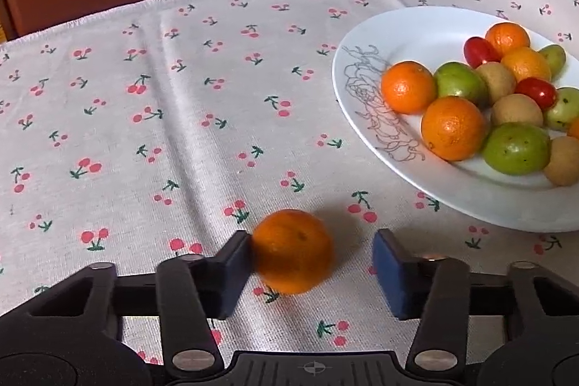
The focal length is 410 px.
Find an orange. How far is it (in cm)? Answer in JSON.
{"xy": [292, 245], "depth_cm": 14.5}
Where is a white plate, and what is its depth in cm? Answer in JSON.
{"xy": [430, 35], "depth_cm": 28.6}
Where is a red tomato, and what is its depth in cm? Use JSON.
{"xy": [535, 88], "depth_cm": 21.4}
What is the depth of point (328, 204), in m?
0.186
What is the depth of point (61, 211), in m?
0.170
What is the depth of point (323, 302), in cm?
15.3
